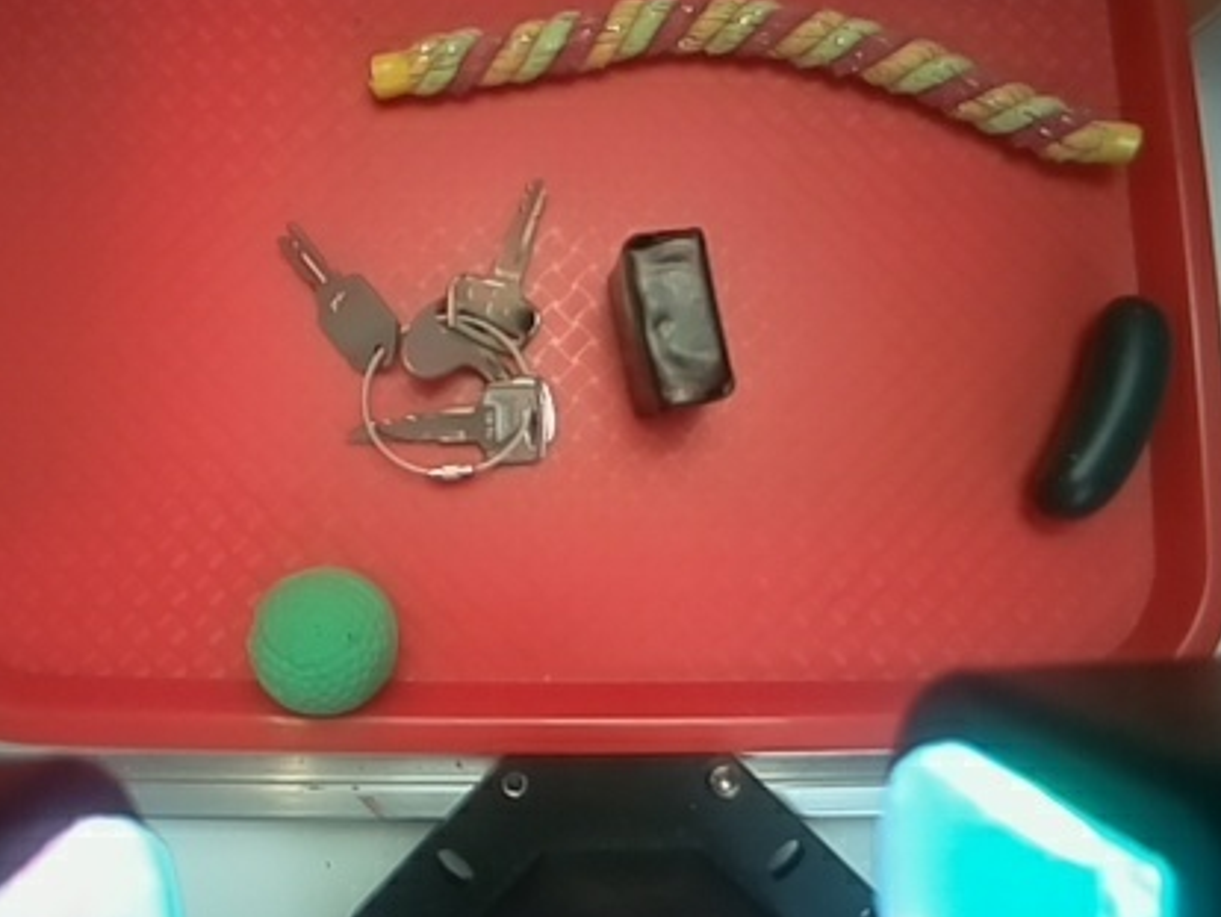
Locate a green ball with one point. Return JSON.
Answer:
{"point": [322, 638]}
Point to the dark teal capsule, then give the depth in inches. Return JSON.
Answer:
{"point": [1104, 408], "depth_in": 11.2}
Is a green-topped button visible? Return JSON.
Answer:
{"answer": false}
Locate the red tray and estimate the distance from the camera (inches). Return JSON.
Answer:
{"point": [119, 110], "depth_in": 12.1}
